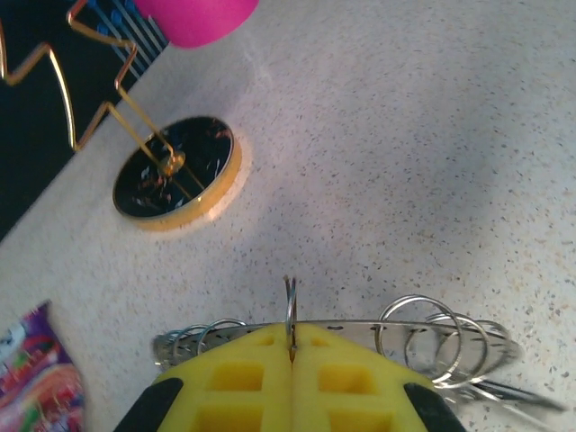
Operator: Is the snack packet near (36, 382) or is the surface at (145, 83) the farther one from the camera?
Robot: surface at (145, 83)
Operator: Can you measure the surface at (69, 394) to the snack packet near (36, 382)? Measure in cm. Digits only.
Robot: 3.3
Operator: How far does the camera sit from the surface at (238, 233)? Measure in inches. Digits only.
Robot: 13.0
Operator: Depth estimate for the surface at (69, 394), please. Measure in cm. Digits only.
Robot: 27.3
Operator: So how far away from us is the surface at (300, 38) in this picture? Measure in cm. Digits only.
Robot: 49.2
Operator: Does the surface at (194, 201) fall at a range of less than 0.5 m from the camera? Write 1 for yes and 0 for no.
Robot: 1
